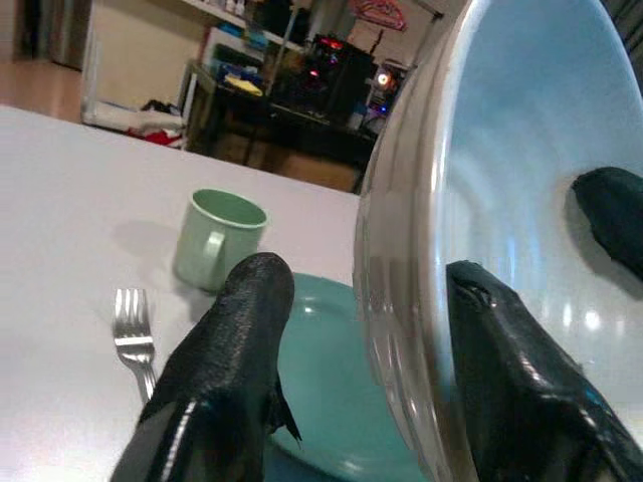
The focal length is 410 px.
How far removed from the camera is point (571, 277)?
16.3cm

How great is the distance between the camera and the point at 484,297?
73mm

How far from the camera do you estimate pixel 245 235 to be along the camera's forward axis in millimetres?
376

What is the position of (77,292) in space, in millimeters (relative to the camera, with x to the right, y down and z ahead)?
(-198, 42, 326)

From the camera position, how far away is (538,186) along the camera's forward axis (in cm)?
16.6

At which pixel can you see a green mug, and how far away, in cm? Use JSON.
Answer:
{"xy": [217, 239], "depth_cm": 36.6}

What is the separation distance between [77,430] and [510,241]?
0.820 feet

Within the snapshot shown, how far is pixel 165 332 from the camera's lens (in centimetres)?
32.6

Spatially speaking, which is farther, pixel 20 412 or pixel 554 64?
pixel 20 412

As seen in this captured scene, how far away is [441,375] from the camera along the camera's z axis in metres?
0.07

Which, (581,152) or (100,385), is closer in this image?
(581,152)

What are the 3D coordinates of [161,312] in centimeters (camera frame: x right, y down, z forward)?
(-13.9, 6.1, 34.6)

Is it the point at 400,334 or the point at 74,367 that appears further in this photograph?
the point at 74,367

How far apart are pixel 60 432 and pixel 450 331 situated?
24.7cm

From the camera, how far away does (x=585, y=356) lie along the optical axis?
160mm

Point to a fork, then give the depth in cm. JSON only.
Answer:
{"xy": [134, 327], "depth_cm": 31.4}

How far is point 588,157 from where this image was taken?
15.8 cm

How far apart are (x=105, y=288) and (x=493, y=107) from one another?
0.33 metres

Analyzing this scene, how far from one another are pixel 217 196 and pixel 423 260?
37.7cm
